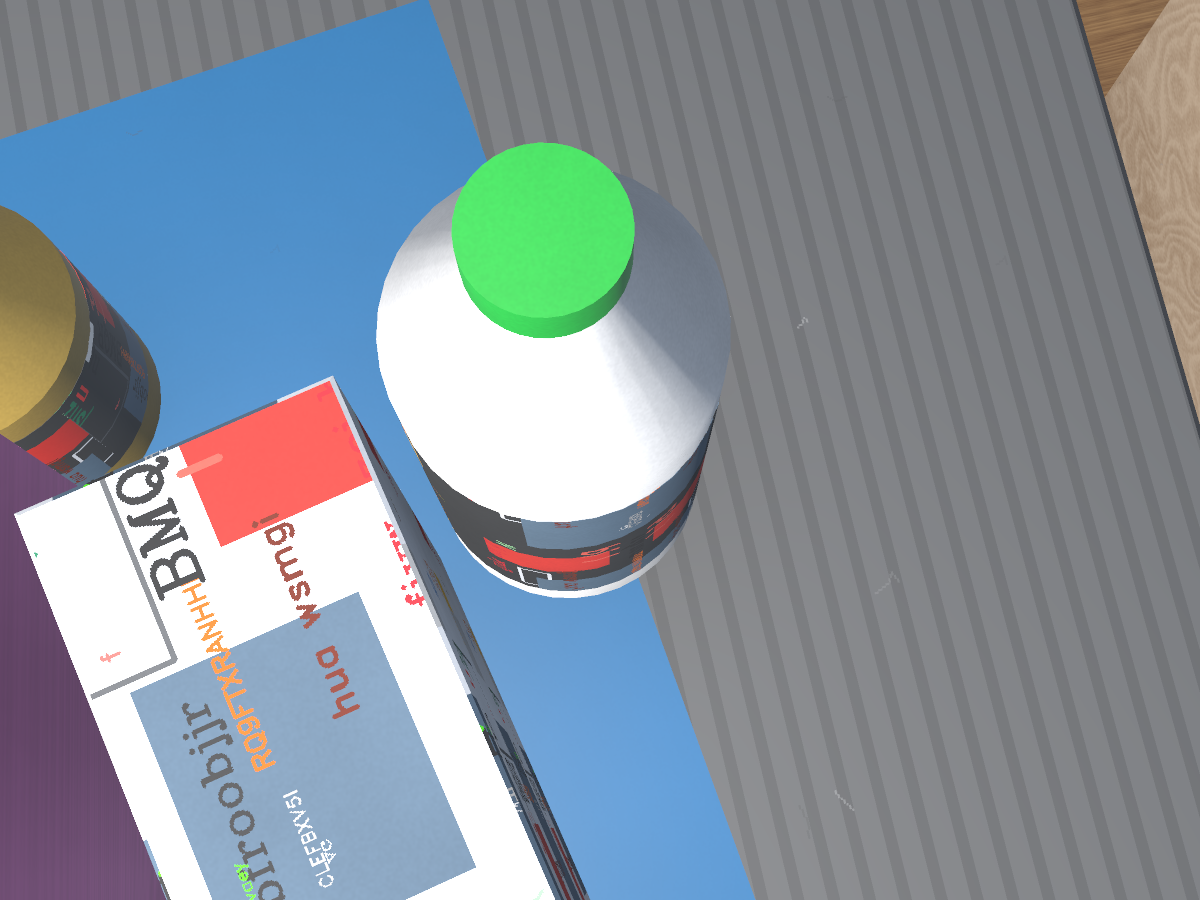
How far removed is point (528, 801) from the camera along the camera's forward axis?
34.6 centimetres

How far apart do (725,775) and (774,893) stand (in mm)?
32

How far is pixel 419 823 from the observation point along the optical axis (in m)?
0.296

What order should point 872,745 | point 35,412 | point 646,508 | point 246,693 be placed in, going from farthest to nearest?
point 872,745 → point 35,412 → point 646,508 → point 246,693

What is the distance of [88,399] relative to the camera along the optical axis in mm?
460

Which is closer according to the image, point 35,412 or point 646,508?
point 646,508

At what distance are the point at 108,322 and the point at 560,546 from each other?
133mm

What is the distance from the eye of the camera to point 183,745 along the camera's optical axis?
29.8 cm

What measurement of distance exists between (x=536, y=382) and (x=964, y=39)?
0.253 meters

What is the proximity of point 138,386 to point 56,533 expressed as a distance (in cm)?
19.7

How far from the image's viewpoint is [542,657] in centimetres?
50.8

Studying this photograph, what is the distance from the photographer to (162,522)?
0.305 metres

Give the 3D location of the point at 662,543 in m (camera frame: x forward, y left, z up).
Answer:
(0.482, -0.016, -0.023)

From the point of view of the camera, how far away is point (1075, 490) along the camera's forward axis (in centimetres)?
51.6

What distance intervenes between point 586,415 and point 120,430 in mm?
185

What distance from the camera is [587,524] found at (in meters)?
0.395

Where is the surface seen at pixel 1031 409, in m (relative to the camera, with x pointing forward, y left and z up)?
(0.521, -0.117, 0.011)

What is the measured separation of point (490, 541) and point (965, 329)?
0.161 m

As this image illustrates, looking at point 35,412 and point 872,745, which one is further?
point 872,745

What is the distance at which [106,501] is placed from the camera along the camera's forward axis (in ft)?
1.004

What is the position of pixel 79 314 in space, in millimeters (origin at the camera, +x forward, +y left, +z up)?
(442, 120, 31)

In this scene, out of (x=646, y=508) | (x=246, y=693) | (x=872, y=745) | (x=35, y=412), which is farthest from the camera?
(x=872, y=745)
